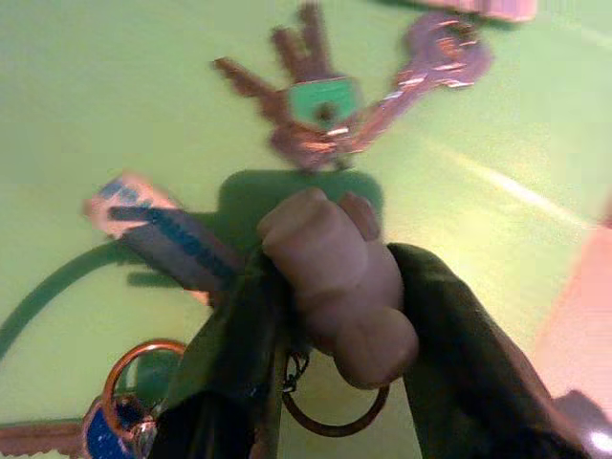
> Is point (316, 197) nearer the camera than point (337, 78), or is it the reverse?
point (316, 197)
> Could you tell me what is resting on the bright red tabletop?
The surface is green rather than red, and several metal keys are among the items resting on it.
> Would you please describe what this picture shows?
A gripper with dark fingers holds a pale, lumpy object above a green surface on which a bunch of keys, metal rings and other small items lie.
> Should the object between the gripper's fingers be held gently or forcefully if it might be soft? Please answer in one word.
Gently
